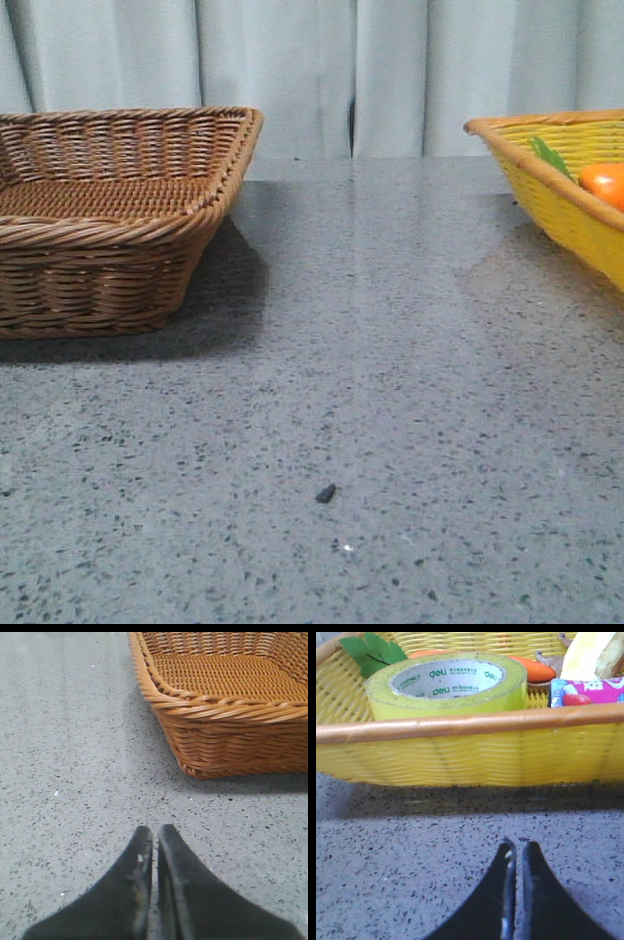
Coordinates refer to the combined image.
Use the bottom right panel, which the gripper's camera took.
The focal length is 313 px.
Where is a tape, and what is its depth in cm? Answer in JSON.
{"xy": [449, 684], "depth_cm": 26.5}
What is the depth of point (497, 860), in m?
0.098
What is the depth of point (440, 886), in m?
0.155
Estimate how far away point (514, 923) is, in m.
0.092
